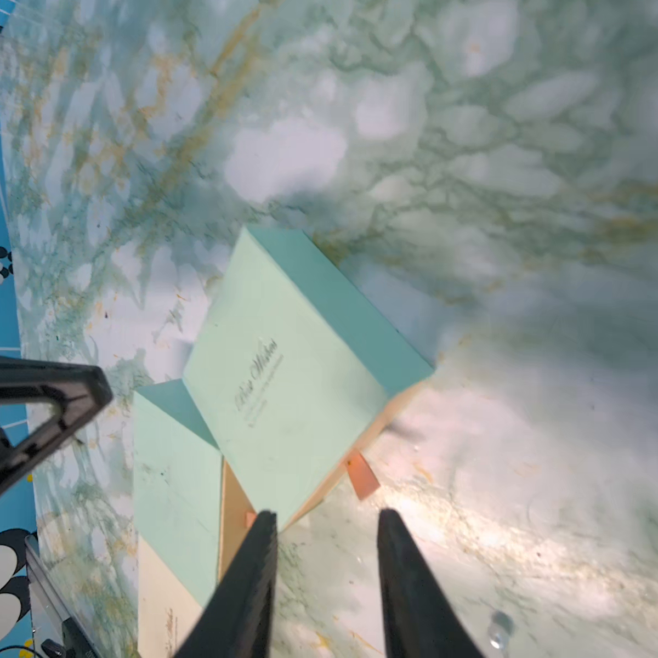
the mint box @ 301,373 broader than 4.6 cm
(Y/N) Y.
The mint box @ 301,373 is how far from the camera? Give it in centimetres. Approx. 14 cm.
